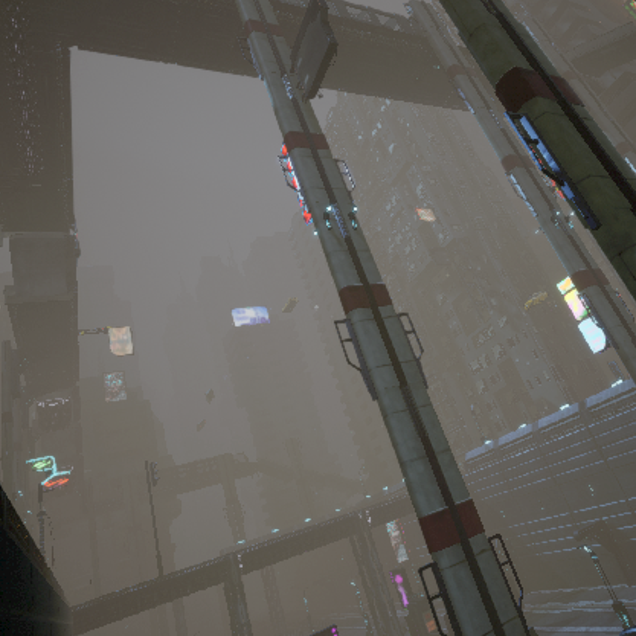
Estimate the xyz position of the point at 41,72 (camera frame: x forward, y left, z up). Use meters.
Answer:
(30.83, 17.43, 15.70)

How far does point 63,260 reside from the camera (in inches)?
1838

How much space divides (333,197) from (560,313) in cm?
5656

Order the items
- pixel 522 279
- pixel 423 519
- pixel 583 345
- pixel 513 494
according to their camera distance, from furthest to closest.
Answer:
pixel 522 279
pixel 583 345
pixel 513 494
pixel 423 519

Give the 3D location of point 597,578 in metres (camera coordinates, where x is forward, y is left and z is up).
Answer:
(42.67, -24.23, -22.34)

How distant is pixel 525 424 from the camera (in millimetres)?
49975

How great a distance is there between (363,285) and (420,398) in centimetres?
516

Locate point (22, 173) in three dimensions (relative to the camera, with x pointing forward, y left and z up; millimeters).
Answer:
(36869, 21986, 10981)

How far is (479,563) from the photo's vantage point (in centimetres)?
1649

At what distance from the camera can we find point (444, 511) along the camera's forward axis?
16887mm

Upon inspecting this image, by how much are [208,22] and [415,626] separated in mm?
51426

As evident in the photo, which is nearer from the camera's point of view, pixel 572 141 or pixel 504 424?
pixel 572 141

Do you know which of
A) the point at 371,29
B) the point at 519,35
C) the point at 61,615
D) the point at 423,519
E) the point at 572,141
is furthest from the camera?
the point at 371,29

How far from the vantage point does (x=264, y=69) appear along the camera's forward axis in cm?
2553

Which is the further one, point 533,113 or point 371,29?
point 371,29

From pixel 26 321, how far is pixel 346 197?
41422 mm

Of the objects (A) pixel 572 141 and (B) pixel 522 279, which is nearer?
(A) pixel 572 141

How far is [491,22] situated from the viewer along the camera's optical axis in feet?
41.4

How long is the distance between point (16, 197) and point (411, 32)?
111ft

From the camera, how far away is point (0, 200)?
129ft

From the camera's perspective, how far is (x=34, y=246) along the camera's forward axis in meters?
45.0

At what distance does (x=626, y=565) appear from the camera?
39663 millimetres

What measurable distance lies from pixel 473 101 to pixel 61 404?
62.6 metres
